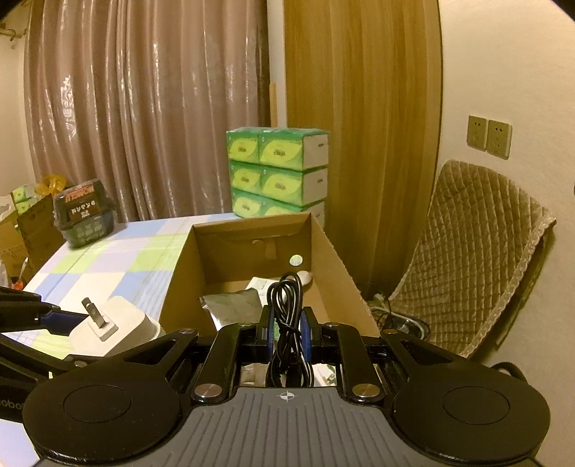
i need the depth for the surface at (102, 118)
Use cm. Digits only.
122.9

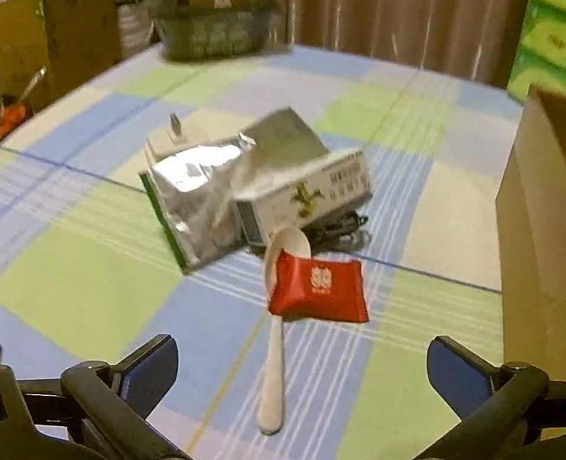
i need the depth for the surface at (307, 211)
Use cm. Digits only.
34.8

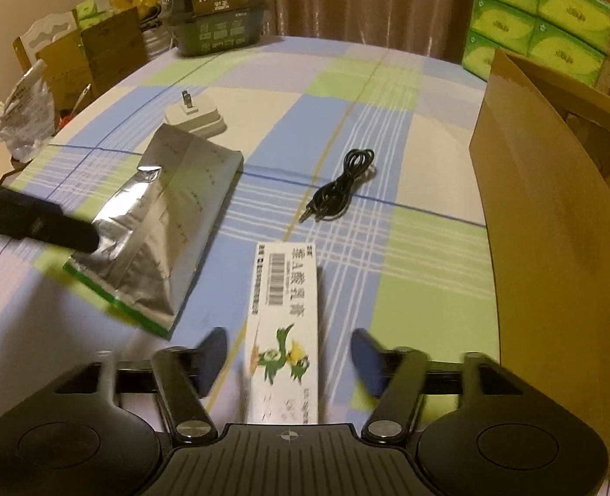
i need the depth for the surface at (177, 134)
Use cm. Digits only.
25.0

